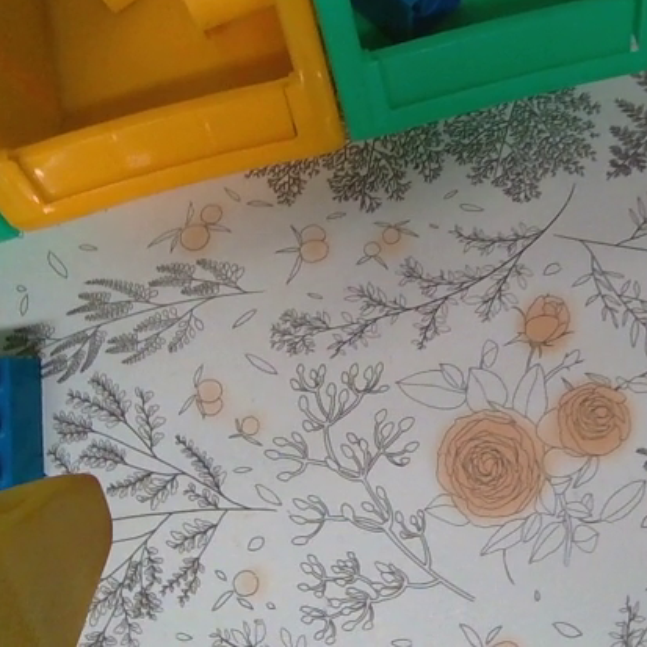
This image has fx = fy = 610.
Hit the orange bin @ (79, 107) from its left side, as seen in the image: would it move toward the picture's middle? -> yes
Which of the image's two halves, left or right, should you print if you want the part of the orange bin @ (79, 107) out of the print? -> right
